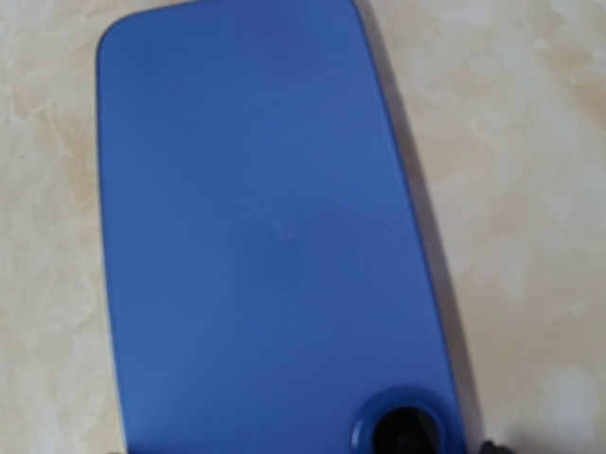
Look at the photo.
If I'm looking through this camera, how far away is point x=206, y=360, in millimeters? Somewhere near 97 mm.
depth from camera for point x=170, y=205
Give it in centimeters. Roughly 10.5 cm from the viewpoint.
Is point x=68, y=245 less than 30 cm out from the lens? Yep.
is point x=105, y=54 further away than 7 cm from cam Yep.
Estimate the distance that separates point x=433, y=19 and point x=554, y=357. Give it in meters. It's about 0.091 m.
